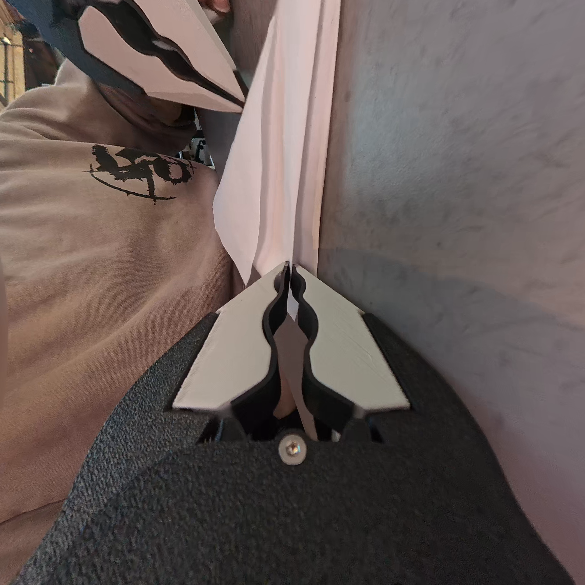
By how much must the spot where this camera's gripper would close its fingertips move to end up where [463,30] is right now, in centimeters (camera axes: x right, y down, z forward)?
(3.6, -4.1, -10.1)

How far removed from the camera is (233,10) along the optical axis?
15.4 cm

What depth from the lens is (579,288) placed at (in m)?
0.045

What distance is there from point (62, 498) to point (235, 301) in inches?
8.96

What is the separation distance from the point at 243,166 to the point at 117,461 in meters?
0.152

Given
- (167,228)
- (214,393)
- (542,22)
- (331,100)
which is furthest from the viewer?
(167,228)

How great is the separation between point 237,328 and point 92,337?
202 mm

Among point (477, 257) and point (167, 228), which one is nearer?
point (477, 257)

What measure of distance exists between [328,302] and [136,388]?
7.2cm

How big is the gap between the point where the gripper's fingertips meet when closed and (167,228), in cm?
19.9

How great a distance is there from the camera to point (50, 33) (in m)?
0.147

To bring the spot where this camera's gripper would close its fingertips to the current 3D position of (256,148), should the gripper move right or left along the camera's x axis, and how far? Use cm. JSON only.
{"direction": "left", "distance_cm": 2.0}

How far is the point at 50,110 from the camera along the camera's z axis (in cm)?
28.0

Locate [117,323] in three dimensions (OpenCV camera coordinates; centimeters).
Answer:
(-16.1, 2.8, 22.6)

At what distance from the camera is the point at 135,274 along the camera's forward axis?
246 mm

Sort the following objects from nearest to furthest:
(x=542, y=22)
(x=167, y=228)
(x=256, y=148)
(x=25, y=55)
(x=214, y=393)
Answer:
1. (x=542, y=22)
2. (x=214, y=393)
3. (x=256, y=148)
4. (x=167, y=228)
5. (x=25, y=55)

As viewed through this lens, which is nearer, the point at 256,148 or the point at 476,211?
the point at 476,211

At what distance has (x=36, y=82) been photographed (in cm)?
437.1

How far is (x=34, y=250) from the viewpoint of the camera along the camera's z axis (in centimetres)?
22.0

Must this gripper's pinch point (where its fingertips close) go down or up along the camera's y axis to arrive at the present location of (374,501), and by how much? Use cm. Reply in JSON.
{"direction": "down", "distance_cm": 5.2}

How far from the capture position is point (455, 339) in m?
0.070

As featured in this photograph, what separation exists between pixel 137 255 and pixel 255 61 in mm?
202

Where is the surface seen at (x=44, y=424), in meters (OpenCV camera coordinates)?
(-0.185, 0.099, 0.183)

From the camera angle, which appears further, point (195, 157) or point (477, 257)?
point (195, 157)

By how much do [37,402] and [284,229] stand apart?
0.745 ft

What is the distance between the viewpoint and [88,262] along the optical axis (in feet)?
0.765

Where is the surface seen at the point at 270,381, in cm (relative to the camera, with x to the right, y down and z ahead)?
(-0.6, 2.6, 7.1)
